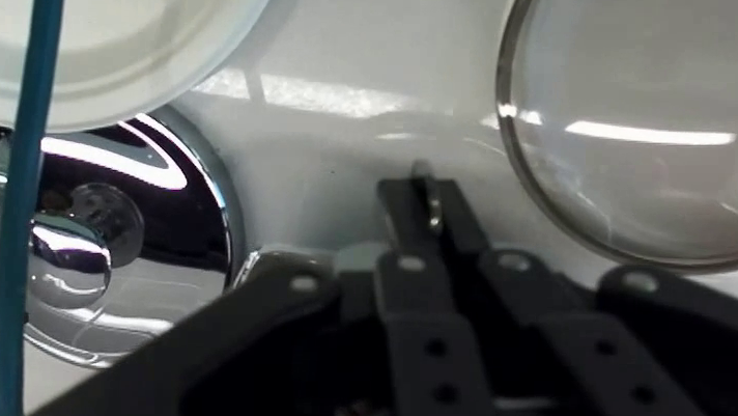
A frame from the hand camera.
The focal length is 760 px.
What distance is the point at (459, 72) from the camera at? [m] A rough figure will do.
0.29 m.
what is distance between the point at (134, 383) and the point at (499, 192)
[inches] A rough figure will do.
9 in.
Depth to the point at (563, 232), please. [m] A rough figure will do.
0.27 m.
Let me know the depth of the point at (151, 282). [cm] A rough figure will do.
32 cm.
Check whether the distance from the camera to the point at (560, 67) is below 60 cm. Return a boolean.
True
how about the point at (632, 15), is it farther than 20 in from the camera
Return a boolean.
False
